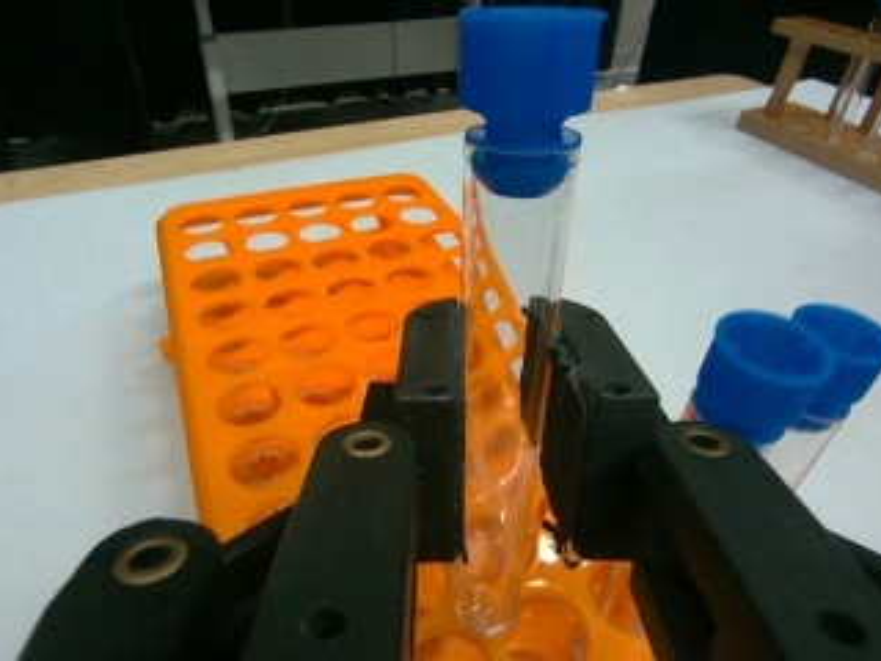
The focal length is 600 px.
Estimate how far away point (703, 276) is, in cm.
32.7
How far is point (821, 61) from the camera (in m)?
1.069
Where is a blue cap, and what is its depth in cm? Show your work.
Location: (863, 345)
Endpoints: (842, 310), (856, 403)
Apparent size = sqrt((856 - 842)^2 + (403 - 310)^2) = 94 px
Actual size: about 1.7 cm
Distance = focal length * actual size / apparent size = 600 * 1.7 / 94 = 10.9 cm
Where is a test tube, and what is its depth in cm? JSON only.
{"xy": [529, 199], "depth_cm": 7.3}
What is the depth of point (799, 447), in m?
0.110
